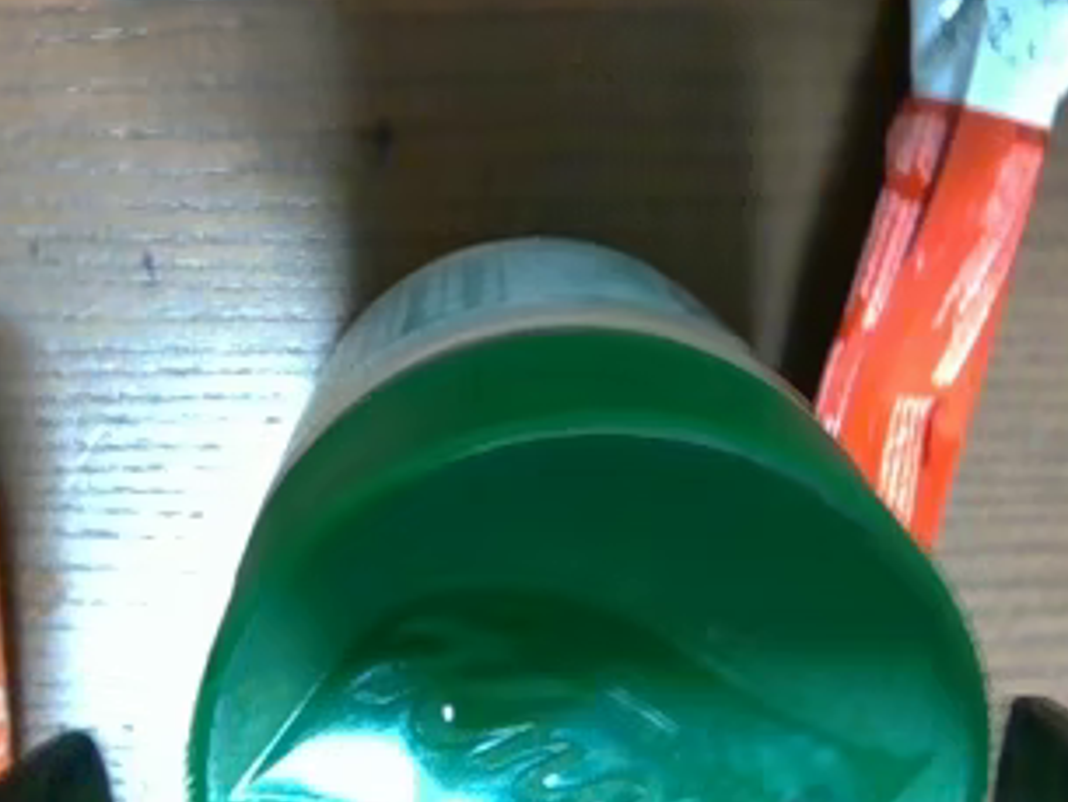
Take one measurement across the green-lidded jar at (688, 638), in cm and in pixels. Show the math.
True span ≈ 5.9 cm
Edges: (220, 632), (966, 643)
Span in pixels = √((966 − 220)² + (643 − 632)²) = 746 px
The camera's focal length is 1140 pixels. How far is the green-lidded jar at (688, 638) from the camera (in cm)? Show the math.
Depth = focal length × true span ÷ span in pixels = 1140 × 5.9 ÷ 746 = 9.0 cm
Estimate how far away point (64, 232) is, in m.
0.161
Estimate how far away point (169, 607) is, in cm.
17.7
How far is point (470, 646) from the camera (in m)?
0.087
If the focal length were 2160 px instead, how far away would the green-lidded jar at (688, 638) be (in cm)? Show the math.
Depth = focal length × true span ÷ span in pixels = 2160 × 5.9 ÷ 746 = 17.1 cm
